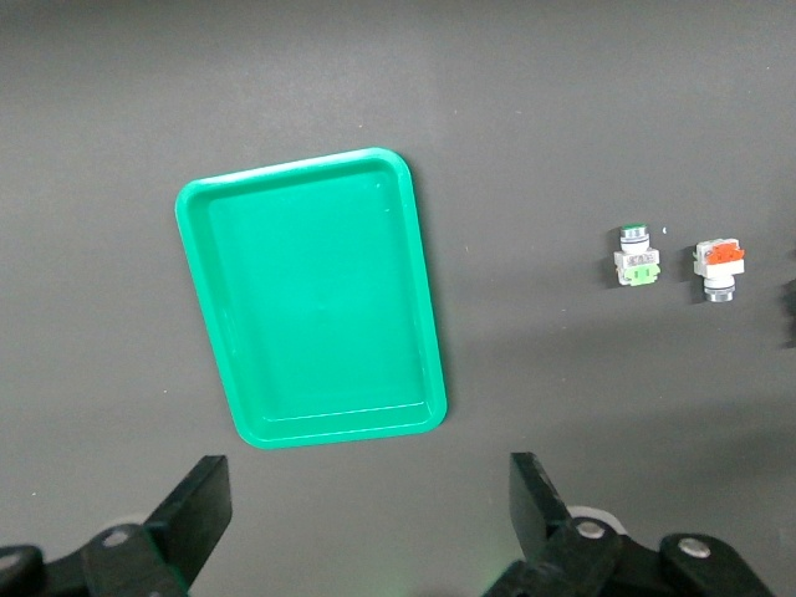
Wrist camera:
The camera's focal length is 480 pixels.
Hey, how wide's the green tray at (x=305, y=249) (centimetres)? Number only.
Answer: 26.1
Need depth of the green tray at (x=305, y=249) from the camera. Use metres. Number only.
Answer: 0.555
